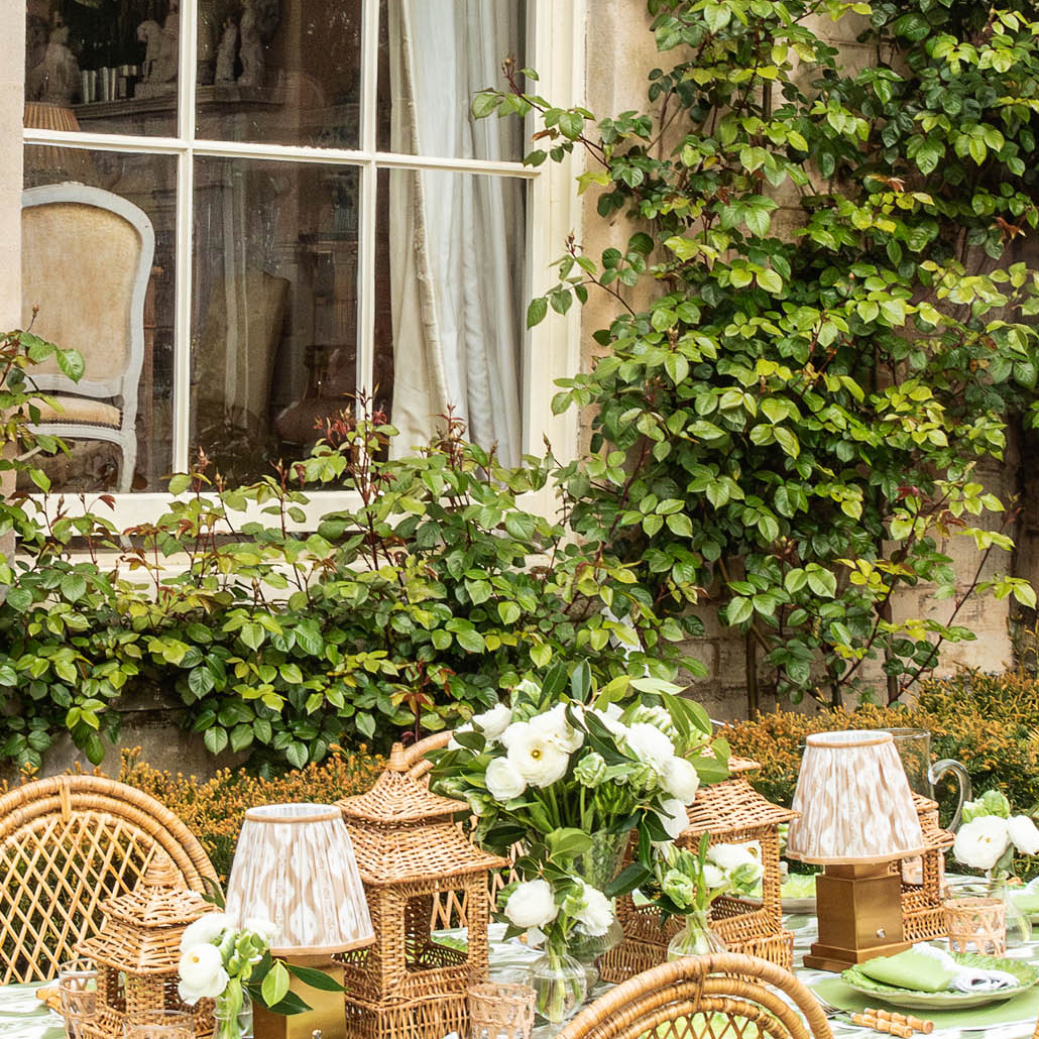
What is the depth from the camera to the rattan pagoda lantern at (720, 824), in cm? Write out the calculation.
Edges: (733, 760), (733, 952)
Physical span parallel to the image plane ~ 26.6 cm
Apparent span = 952 - 760 = 192 px
Focal length ~ 2290 px
Distance from the camera = focal length * physical span / apparent span = 2290 * 26.6 / 192 = 317.3 cm
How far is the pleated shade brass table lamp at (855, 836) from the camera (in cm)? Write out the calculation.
Edges: (832, 732), (873, 959)
Physical span parallel to the image plane ~ 33.3 cm
Apparent span = sqrt((873 - 832)**2 + (959 - 732)**2) = 231 px
Distance from the camera = focal length * physical span / apparent span = 2290 * 33.3 / 231 = 330.1 cm
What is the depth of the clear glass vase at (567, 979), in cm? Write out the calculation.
Edges: (568, 950), (544, 1021)
Physical span parallel to the image plane ~ 9.7 cm
Apparent span = sqrt((568 - 544)**2 + (1021 - 950)**2) = 75 px
Distance from the camera = focal length * physical span / apparent span = 2290 * 9.7 / 75 = 296.2 cm
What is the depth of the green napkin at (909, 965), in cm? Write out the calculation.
Edges: (859, 965), (953, 980)
Physical span parallel to the image plane ~ 13.0 cm
Apparent span = sqrt((953 - 859)**2 + (980 - 965)**2) = 95 px
Distance from the camera = focal length * physical span / apparent span = 2290 * 13.0 / 95 = 313.4 cm
